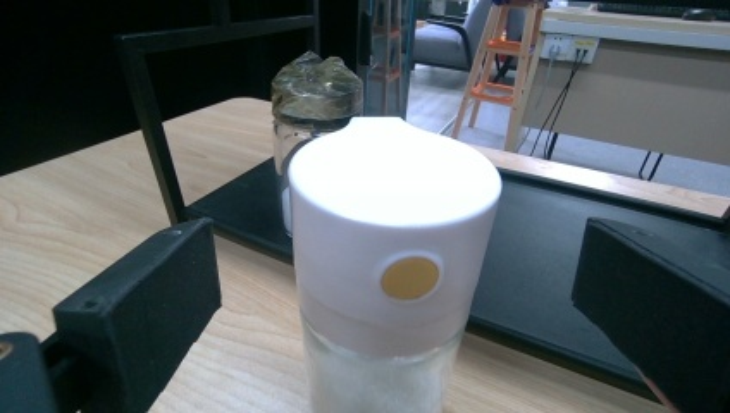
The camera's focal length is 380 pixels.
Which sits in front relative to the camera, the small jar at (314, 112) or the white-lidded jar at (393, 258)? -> the white-lidded jar
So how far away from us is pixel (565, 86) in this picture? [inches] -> ~52.3 inches
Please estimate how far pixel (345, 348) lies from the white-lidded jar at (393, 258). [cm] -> ~3.9 centimeters
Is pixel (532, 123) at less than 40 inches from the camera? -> no
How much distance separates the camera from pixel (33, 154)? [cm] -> ~74.6 centimeters
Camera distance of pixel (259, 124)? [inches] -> ~19.2 inches
